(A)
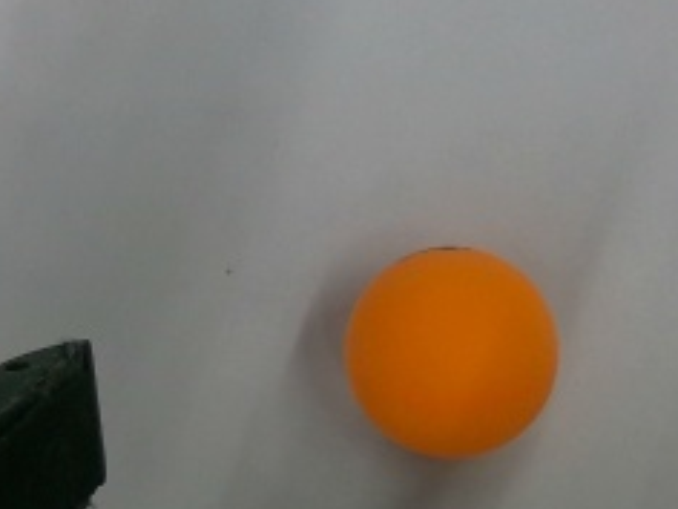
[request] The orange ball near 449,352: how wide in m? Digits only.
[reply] 0.041
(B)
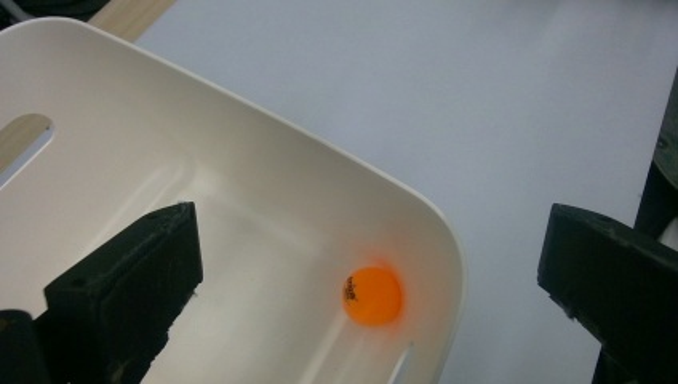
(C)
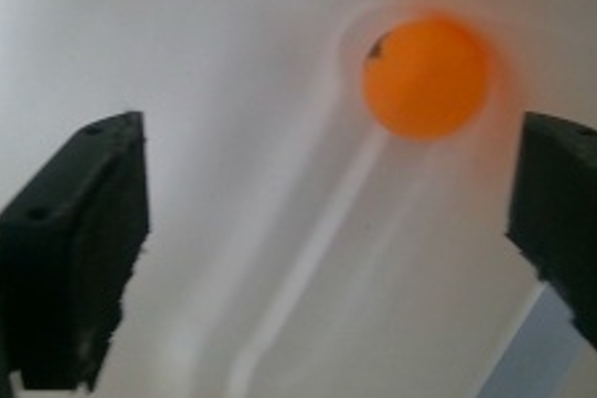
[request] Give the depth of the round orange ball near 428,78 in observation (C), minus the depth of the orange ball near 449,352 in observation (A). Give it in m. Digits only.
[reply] 0.100
